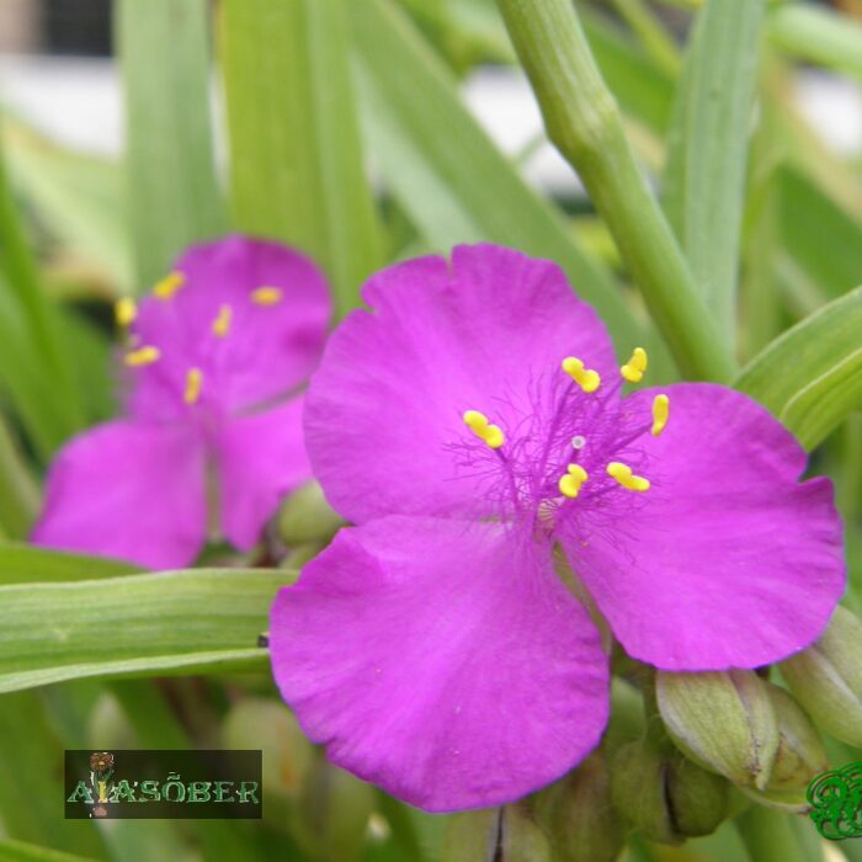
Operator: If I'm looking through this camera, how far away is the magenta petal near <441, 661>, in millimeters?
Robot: About 114 millimeters
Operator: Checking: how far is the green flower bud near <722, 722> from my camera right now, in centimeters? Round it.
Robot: About 11 centimeters
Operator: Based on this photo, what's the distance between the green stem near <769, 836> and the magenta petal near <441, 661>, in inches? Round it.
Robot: About 1 inch
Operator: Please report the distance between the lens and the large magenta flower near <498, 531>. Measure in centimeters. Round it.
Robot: About 12 centimeters
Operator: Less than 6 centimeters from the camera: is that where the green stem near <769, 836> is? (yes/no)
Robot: No
